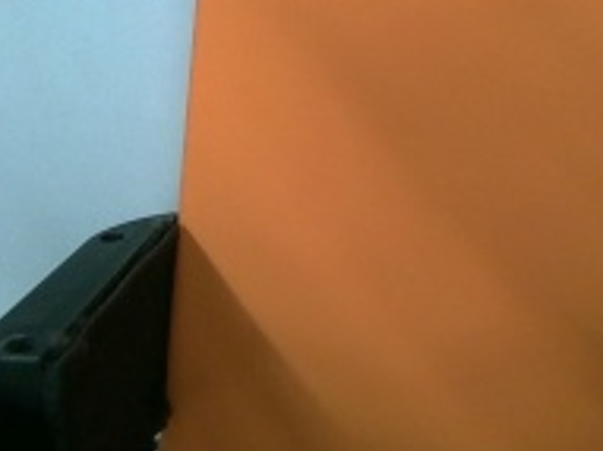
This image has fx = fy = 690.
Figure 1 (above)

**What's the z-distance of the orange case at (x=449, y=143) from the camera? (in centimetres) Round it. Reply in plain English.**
8 centimetres, roughly.

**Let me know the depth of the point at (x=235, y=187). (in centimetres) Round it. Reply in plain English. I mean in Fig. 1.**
9 centimetres or so.

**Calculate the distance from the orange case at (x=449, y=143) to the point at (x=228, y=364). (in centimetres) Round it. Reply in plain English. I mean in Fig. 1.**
Around 4 centimetres, point to point.

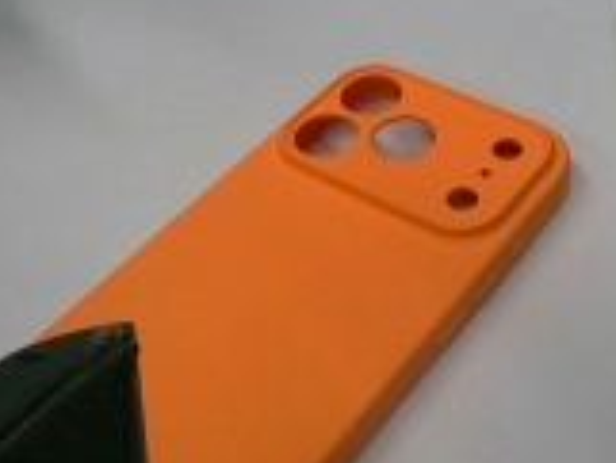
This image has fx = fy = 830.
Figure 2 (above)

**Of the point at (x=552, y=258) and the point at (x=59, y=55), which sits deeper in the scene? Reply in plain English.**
The point at (x=59, y=55) lies farther out.

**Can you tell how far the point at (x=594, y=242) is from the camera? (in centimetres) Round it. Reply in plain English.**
Depth: 20 centimetres.

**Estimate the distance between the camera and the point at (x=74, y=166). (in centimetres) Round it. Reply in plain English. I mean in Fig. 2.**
Maybe 26 centimetres.

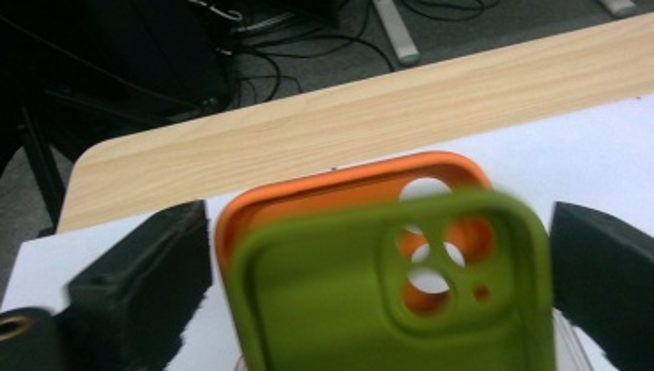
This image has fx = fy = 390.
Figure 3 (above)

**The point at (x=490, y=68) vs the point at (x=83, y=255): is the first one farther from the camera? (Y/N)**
Y.

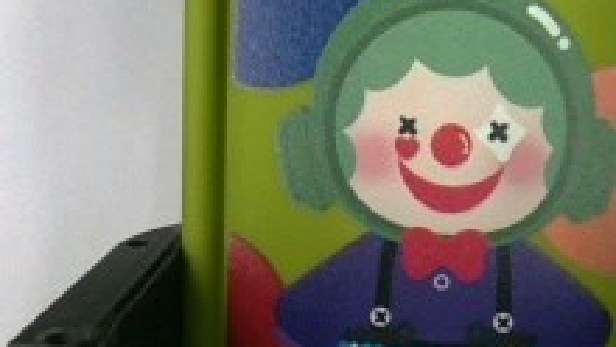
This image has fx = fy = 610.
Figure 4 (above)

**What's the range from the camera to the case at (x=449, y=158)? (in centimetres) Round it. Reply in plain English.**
Looks like 7 centimetres.

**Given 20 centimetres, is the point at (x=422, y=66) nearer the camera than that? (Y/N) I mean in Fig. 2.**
N.

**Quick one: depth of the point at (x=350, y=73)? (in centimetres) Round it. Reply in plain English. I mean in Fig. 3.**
Roughly 132 centimetres.

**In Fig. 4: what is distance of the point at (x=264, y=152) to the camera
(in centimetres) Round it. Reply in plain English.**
Approximately 8 centimetres.

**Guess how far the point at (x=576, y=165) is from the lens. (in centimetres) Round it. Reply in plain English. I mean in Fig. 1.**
That's 8 centimetres.

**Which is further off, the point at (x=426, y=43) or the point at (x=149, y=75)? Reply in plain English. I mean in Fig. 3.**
The point at (x=426, y=43) sits farther back.

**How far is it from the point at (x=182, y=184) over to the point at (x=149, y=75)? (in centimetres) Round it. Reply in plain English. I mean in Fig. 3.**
About 100 centimetres apart.

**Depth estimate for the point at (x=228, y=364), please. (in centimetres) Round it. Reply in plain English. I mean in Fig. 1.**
Roughly 8 centimetres.

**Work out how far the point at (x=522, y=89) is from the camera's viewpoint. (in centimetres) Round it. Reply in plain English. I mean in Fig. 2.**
Somewhere near 24 centimetres.

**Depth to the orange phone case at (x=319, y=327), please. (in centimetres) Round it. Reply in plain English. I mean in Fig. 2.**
Estimated at 18 centimetres.

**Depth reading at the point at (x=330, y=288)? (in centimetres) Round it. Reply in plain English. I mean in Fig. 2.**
Somewhere near 19 centimetres.

